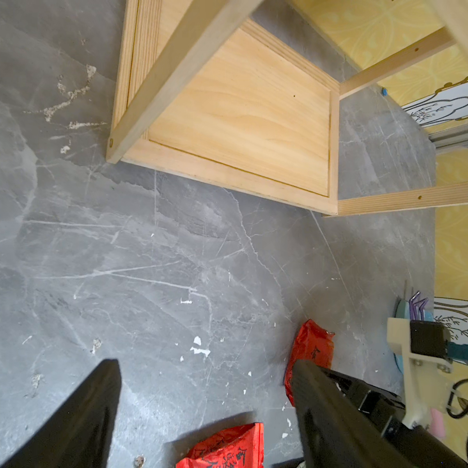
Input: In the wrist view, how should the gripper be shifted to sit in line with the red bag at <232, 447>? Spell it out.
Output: Twenty-nine millimetres right and two hundred three millimetres down.
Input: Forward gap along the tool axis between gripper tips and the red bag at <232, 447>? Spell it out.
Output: Seventy-two millimetres.
